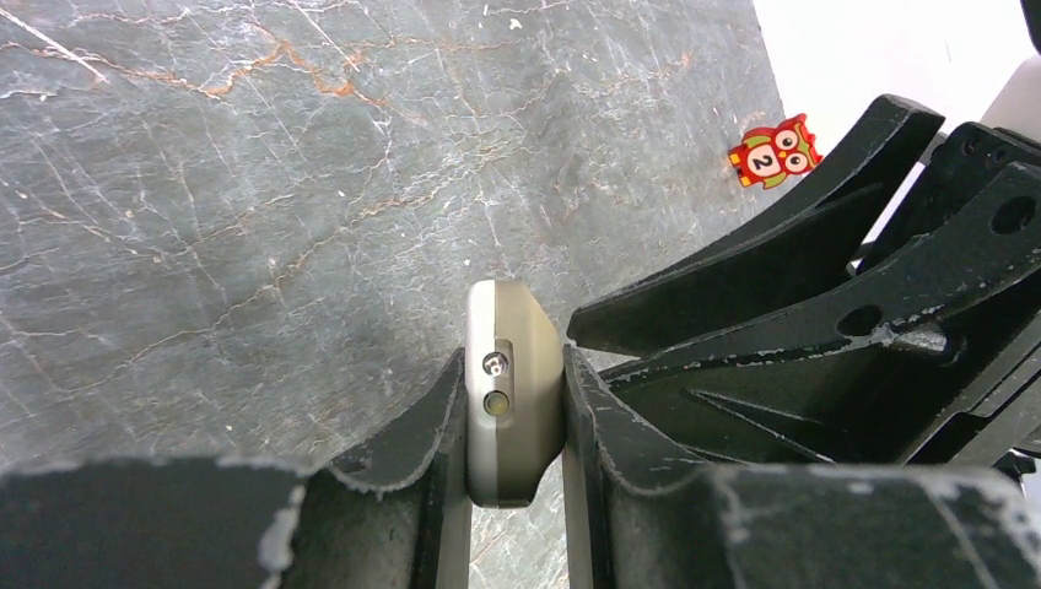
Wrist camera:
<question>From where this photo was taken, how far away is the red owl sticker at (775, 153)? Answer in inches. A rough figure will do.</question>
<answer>19</answer>
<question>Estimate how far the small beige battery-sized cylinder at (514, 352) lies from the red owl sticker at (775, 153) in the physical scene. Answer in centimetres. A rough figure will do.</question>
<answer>45</answer>
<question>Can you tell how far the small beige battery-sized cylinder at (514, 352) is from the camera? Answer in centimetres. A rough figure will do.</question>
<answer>11</answer>
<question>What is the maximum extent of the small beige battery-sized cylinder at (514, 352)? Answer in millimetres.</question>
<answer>46</answer>
